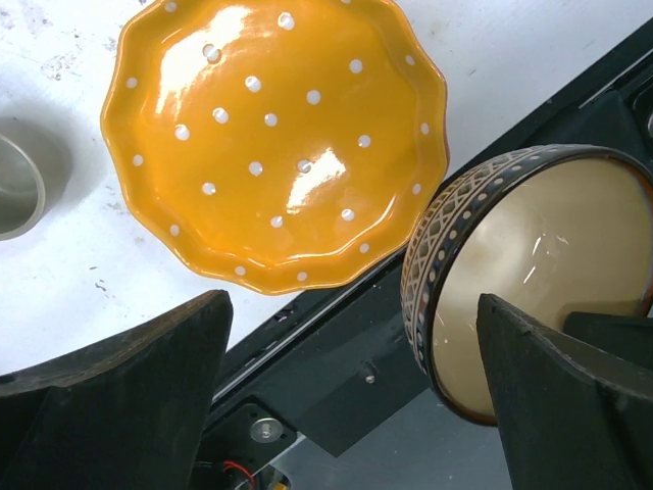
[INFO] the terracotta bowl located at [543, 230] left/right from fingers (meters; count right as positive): +0.082
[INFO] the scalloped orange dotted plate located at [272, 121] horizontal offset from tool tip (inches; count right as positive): -2.1
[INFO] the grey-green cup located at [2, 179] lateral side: left
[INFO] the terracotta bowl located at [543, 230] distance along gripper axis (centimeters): 4.9
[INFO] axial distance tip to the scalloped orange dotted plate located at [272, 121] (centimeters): 14.4
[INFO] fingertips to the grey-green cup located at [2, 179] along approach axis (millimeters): 128
